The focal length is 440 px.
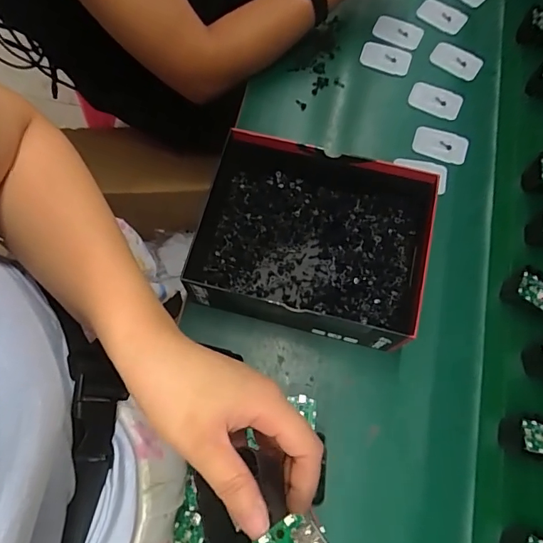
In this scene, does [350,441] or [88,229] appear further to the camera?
[350,441]

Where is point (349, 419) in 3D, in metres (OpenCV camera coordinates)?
(0.086, 0.164, 0.490)

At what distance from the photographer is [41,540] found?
22.4cm

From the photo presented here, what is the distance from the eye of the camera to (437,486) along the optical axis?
1.495 ft

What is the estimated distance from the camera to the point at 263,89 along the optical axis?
635mm

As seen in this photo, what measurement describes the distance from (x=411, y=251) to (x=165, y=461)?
349 millimetres

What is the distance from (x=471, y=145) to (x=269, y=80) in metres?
0.294

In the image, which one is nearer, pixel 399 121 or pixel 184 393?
pixel 184 393

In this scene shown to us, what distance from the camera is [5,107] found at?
0.267 metres

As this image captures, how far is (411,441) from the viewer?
47.6 centimetres

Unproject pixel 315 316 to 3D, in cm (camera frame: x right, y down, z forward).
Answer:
(4.4, 4.6, 44.2)

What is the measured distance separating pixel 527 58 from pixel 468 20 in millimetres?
108

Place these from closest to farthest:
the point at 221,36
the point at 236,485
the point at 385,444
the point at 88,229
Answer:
the point at 236,485 < the point at 88,229 < the point at 385,444 < the point at 221,36

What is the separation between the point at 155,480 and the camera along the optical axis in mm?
304

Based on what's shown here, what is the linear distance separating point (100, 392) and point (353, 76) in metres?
0.561

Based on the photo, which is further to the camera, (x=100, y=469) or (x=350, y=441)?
(x=350, y=441)

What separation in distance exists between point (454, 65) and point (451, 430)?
509mm

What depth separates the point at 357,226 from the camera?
1.762 feet

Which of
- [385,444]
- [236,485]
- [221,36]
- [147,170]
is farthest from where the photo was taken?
[147,170]

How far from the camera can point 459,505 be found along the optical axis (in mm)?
446

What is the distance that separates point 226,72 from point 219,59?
0.019 metres

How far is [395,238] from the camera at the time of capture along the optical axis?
0.526 meters

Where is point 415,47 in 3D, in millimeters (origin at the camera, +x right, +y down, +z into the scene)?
(214, -332, 660)
